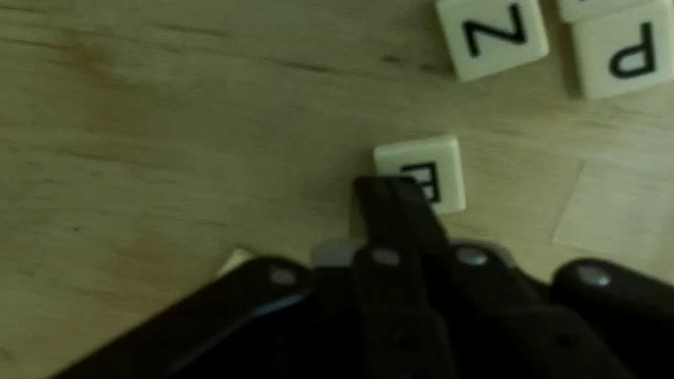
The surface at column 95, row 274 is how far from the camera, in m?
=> 0.192 m
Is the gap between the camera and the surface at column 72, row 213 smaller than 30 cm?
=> Yes
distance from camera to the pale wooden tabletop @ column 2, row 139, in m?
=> 0.171 m
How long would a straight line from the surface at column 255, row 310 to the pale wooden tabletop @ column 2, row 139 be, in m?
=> 0.096 m
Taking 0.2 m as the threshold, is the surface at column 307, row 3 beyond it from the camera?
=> No
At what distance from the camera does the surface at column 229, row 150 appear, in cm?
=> 17.3 cm
